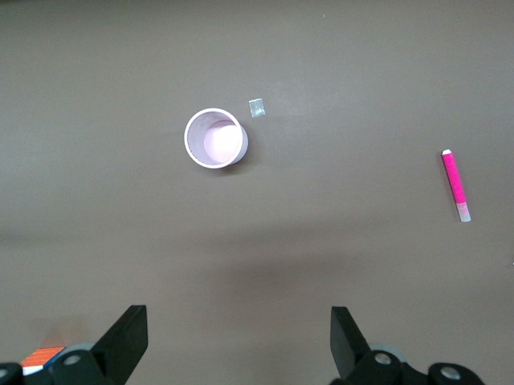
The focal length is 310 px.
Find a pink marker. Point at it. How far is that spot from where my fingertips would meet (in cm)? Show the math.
Where the fingertips would meet: at (239, 313), depth ≈ 16.4 cm
Pink marker: at (450, 166), depth ≈ 53.1 cm
Ahead = object depth - fingertip depth = 53.1 - 16.4 = 36.7 cm
Right of the fingertips ≈ 34.0 cm
Down from the fingertips ≈ -11.3 cm
Distance = sqrt(ahead^2 + right^2 + down^2) = sqrt(36.7^2 + 34.0^2 + (-11.3)^2) = 51.3 cm
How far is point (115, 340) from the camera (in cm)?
11.8
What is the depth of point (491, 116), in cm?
51.9
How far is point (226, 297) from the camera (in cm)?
59.6
